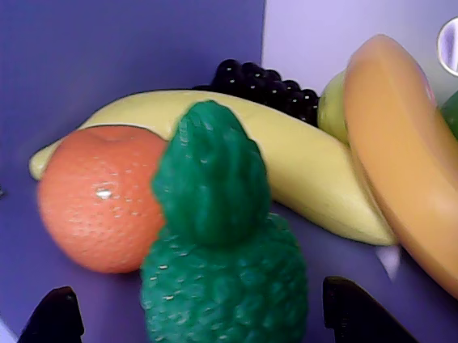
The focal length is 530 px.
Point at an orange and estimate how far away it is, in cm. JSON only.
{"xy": [93, 198], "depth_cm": 14.9}
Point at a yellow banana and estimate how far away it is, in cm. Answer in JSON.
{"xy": [315, 179], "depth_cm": 19.4}
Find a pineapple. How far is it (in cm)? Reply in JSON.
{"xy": [222, 283], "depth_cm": 10.7}
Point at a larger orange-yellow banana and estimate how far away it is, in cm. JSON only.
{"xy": [421, 210], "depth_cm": 15.5}
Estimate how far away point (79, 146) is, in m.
0.16
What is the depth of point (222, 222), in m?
0.10
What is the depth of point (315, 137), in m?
0.20
